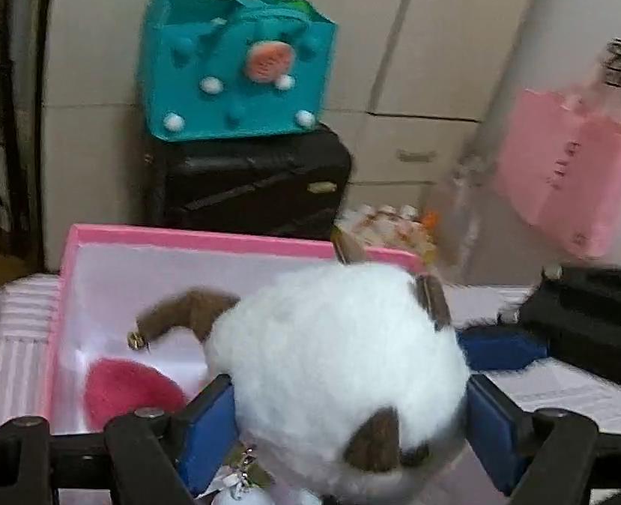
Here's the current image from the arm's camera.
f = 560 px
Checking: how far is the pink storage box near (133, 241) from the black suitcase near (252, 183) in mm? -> 618 millimetres
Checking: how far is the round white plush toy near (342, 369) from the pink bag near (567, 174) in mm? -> 1050 millimetres
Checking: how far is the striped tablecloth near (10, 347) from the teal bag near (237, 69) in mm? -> 595 millimetres
